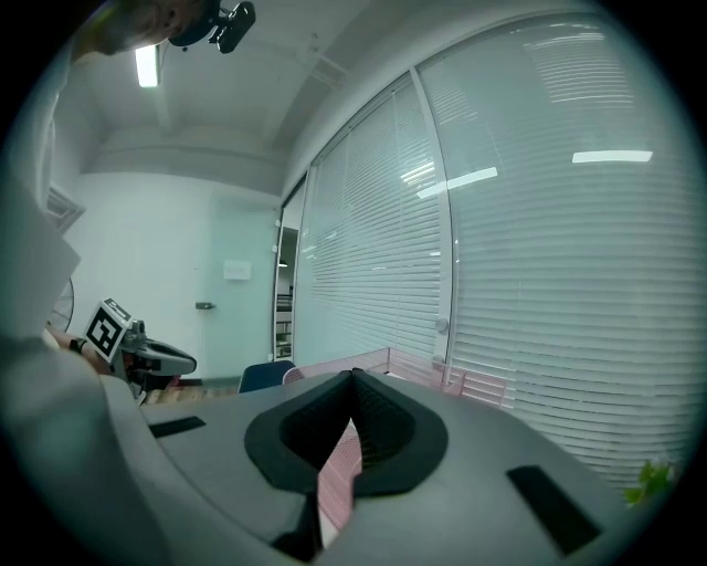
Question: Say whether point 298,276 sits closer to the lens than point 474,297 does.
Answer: No.

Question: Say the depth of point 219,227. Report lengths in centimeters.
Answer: About 158.0 centimetres.

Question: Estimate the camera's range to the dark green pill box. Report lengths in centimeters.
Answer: Not visible.

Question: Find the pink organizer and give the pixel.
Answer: 370,362

